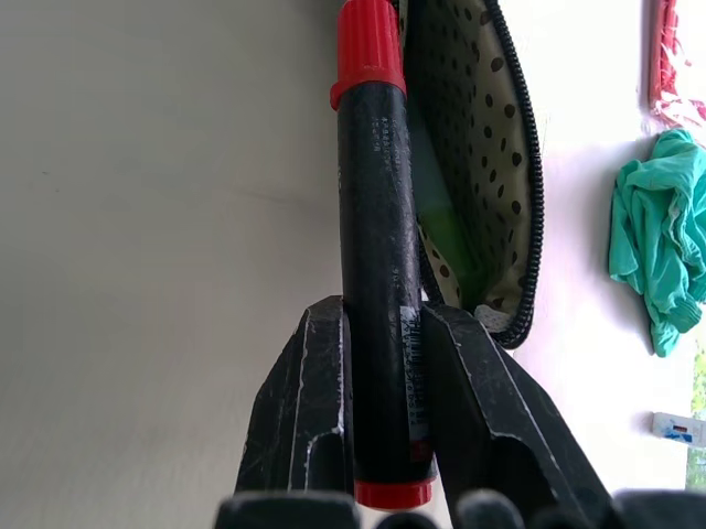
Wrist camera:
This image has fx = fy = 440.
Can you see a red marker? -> Yes
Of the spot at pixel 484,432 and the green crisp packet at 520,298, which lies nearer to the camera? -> Not in frame
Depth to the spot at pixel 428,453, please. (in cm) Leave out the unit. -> 8.3
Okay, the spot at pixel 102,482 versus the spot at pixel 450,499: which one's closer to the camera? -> spot at pixel 450,499
